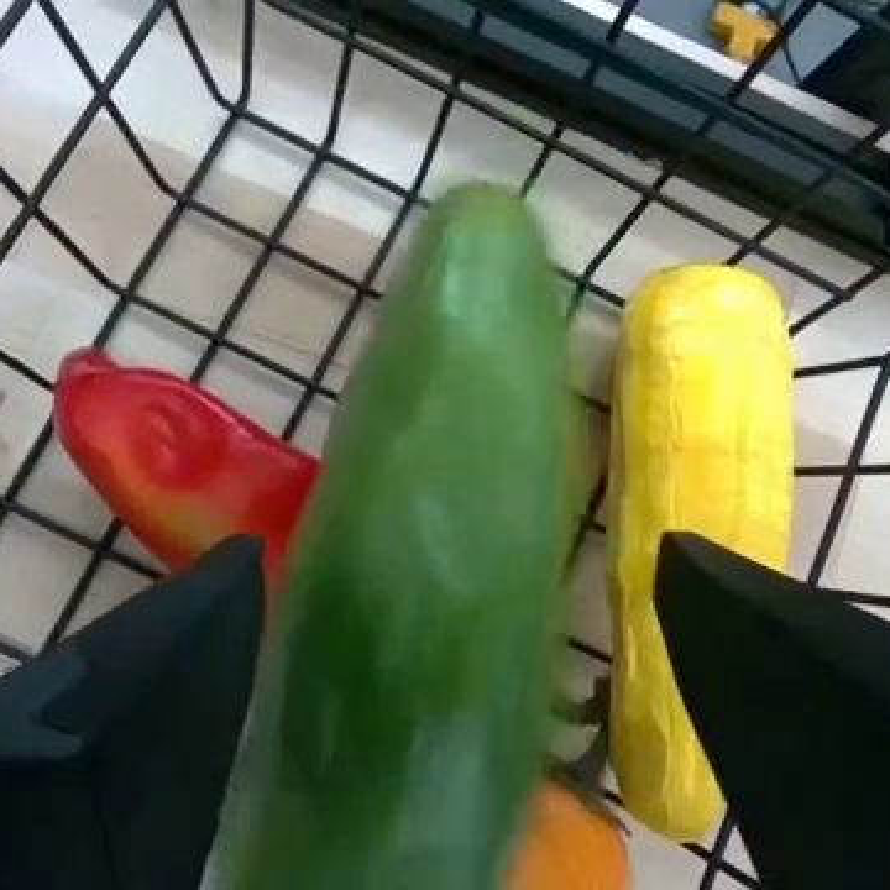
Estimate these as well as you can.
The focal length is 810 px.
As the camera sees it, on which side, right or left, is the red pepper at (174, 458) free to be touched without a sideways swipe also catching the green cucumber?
Left.

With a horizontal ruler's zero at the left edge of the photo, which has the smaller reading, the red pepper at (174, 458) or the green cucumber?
The red pepper.

